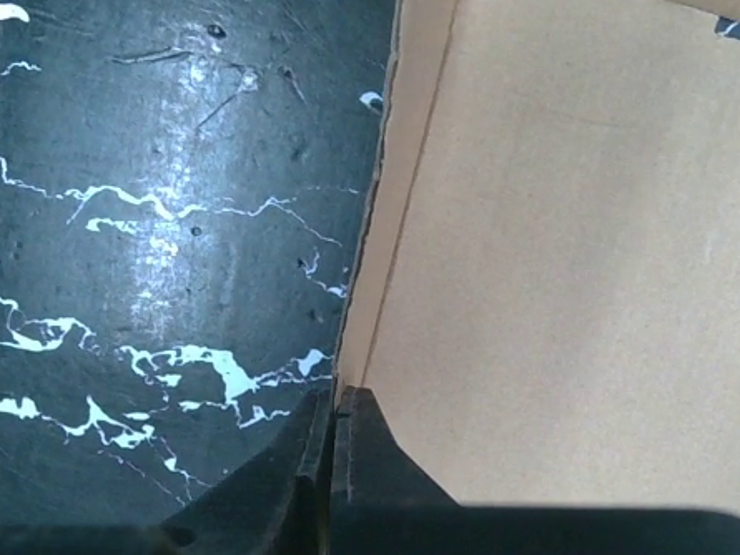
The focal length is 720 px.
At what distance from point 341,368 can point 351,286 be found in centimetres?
2.2

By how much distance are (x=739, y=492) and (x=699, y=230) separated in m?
0.075

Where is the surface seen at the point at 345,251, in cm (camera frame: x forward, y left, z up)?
(18.2, 0.6, 0.6)

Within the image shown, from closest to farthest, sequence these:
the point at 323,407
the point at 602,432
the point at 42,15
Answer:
the point at 323,407
the point at 42,15
the point at 602,432

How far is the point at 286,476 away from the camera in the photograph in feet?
0.305

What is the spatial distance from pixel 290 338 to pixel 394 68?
0.071 metres

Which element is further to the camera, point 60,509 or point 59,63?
point 60,509

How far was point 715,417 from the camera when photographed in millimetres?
188

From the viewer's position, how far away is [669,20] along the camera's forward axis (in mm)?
167

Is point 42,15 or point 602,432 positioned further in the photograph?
point 602,432

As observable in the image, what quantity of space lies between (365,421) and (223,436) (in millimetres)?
87

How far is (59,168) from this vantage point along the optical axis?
177 millimetres

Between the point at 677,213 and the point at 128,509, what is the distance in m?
0.165

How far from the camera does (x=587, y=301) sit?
0.182 m

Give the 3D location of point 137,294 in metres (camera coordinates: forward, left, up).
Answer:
(0.184, 0.059, -0.005)

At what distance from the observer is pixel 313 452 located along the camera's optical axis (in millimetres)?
103

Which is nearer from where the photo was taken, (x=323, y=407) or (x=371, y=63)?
(x=323, y=407)

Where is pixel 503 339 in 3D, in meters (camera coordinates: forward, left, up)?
(0.185, -0.034, -0.016)

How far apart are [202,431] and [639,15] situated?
0.489 feet

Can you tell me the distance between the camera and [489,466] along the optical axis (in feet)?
0.632

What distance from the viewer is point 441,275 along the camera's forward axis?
182 millimetres

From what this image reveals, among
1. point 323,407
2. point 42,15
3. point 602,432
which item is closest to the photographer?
point 323,407

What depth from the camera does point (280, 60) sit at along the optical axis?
0.172 m
